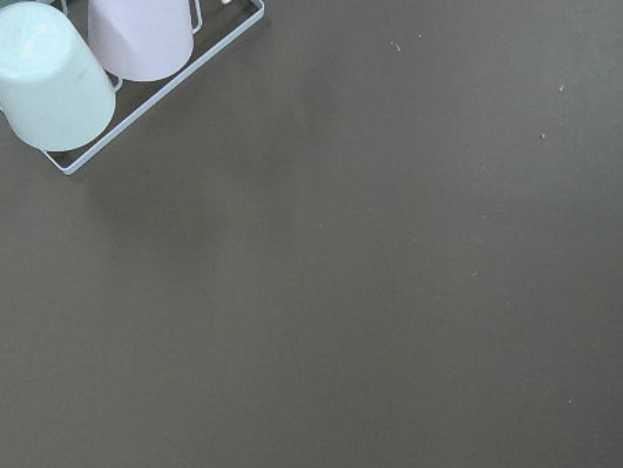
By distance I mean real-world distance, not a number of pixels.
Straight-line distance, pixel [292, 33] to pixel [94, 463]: 39.7 centimetres.
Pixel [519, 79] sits 60.6 centimetres from the camera.
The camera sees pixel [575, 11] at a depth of 62.9 centimetres.
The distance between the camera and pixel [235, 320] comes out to 53.0 centimetres.
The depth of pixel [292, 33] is 58.2 centimetres.
